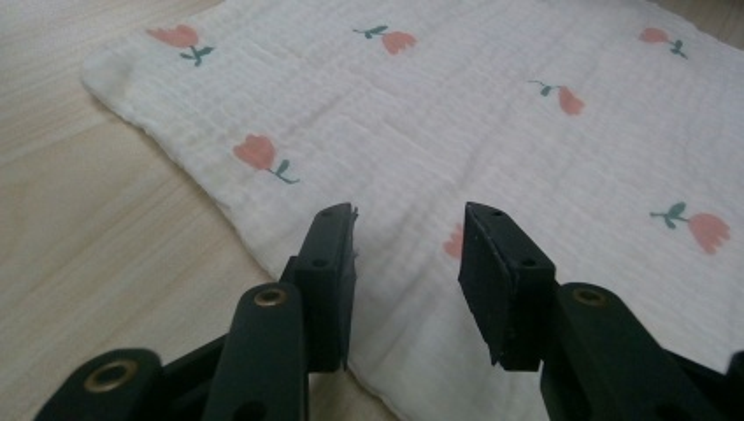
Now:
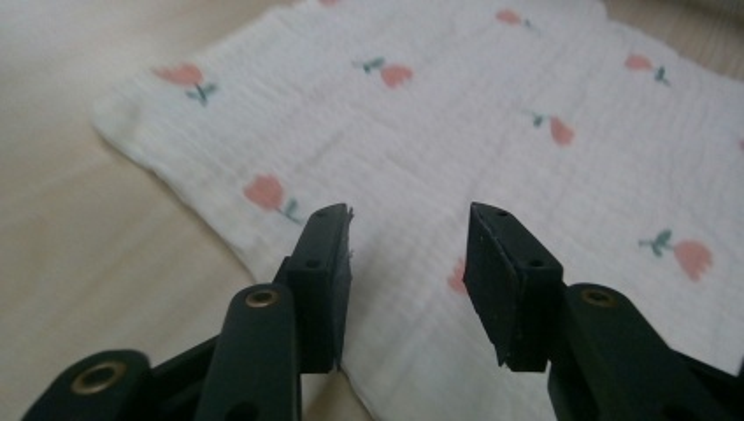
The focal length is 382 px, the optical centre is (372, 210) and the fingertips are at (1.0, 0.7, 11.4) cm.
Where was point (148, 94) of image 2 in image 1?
[141, 53]
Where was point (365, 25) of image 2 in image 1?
out of view
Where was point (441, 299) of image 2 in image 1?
[436, 263]
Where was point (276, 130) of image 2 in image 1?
[271, 92]
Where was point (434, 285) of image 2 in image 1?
[429, 249]
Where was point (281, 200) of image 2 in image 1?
[272, 160]
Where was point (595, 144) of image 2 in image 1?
[606, 115]
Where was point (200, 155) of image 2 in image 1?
[191, 113]
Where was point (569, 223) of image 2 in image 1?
[576, 193]
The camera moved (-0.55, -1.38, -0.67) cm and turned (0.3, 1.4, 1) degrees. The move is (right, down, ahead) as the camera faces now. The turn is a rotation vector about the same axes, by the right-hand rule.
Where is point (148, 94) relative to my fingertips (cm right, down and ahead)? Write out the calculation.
Match in image 1: (141, 53)
Lens distortion: small
Without the rotation = (141, 53) rotated by (-0.3, -1.4, -1) degrees = (126, 57)
Parallax in y = 57 - 94 = -37 px
Pixels from centre = 57 - 210 = -153 px
Depth = (focal length * move down - pixels from centre * move ahead) / parallax = (382 * (-1.38) - (-153) * (-0.67)) / (-37) = (-527.16 - 102.51) / (-37) = -629.67 / (-37) = 17.0 cm
Right of the camera = (x - centre x) * depth / focal length = (148 - 372) * 17.0 / 382 = -10.0 cm
Down from the camera = (y - centre y) * depth / focal length = (94 - 210) * 17.0 / 382 = -5.2 cm
From the fingertips = (right, down, depth) - fingertips = (-10.0, -5.2, 17.0) - (1.0, 0.7, 11.4) = (-11.0, -5.9, 5.6) cm
Between the fingers? no
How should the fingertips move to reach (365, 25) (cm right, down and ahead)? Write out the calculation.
Match in image 1: out of view, so can't triangulate
Estimated depth ≈ 21.9 cm
Right of the camera = (x - centre x) * depth / focal length = (365 - 372) * 21.9 / 382 = -0.4 cm
Down from the camera = (y - centre y) * depth / focal length = (25 - 210) * 21.9 / 382 = -10.6 cm
From the fingertips = (right, down, depth) - fingertips = (-0.4, -10.6, 21.9) - (1.0, 0.7, 11.4) = (-1.4, -11.3, 10.5) cm
Between the fingers? no
